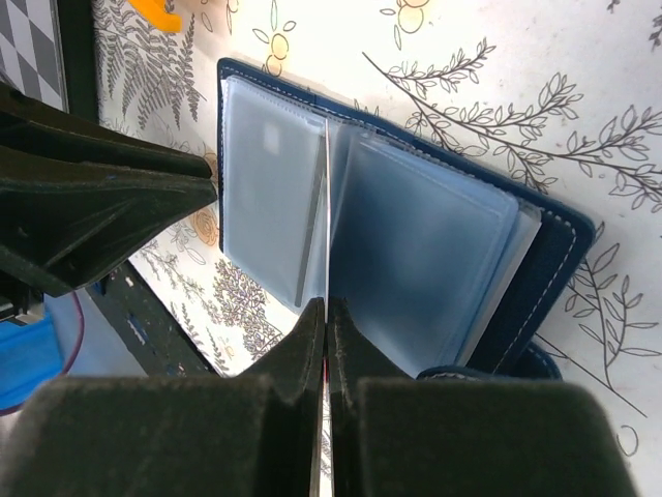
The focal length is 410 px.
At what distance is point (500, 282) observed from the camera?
0.115 metres

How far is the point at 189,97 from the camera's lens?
8.20 inches

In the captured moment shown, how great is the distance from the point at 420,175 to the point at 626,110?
0.051 m

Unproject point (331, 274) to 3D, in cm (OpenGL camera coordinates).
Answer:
(0.0, -0.9, -16.3)

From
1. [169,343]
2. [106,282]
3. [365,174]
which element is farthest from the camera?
[106,282]

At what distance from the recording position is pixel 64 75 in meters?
0.248

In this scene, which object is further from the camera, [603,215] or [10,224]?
[10,224]

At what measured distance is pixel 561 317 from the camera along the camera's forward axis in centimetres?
12.1

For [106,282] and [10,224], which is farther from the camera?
[106,282]

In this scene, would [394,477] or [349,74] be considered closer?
[394,477]

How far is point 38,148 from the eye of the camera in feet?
0.531

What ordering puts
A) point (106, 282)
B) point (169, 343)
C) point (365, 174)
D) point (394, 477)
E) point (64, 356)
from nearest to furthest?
point (394, 477) → point (365, 174) → point (169, 343) → point (106, 282) → point (64, 356)

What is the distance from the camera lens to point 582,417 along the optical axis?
0.103ft

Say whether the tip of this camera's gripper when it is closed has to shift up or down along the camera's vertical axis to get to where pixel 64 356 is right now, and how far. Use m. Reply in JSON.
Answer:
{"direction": "down", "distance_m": 0.172}

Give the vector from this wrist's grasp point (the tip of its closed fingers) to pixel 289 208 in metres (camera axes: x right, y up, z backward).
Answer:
(-0.016, 0.038, -0.017)

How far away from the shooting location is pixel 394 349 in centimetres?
15.0

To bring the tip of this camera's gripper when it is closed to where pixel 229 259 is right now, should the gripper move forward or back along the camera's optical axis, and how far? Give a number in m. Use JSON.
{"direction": "forward", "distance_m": 0.068}

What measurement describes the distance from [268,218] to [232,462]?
0.154 m

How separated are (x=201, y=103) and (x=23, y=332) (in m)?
0.679

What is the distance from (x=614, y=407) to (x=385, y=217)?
0.292ft

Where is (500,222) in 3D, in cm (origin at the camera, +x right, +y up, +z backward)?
(4.4, 0.8, -10.6)

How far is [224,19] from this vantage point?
172 mm

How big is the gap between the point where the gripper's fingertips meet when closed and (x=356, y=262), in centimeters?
1.9

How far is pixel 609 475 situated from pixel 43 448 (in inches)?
1.63

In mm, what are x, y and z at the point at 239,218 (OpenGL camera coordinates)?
(-44, 16, -194)

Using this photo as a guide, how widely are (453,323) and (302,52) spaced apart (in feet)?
0.365

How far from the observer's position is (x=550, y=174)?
110 millimetres
